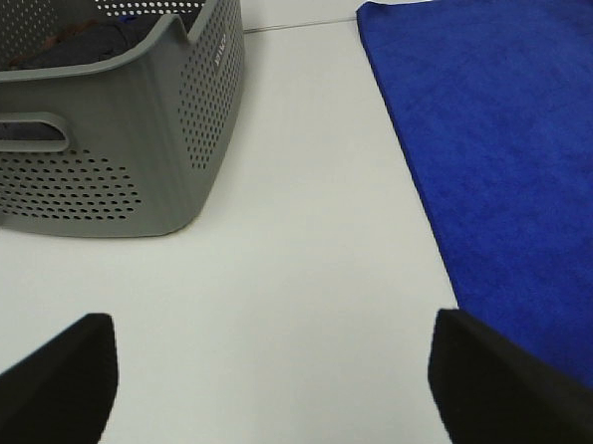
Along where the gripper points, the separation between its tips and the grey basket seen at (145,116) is 26.7 cm.
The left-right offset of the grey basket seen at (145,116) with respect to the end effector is 9.0 cm to the left.
